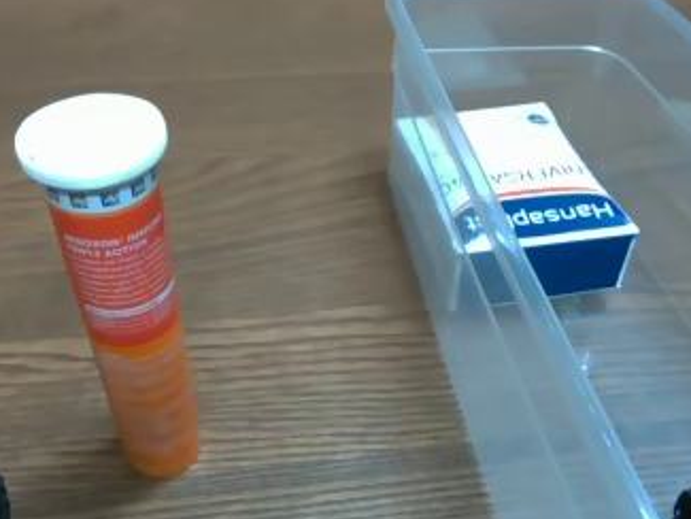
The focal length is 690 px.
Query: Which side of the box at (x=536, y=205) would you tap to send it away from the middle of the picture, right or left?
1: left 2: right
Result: 1: left
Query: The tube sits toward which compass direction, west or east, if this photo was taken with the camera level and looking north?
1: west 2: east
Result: 1: west
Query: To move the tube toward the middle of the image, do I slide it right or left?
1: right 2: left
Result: 1: right
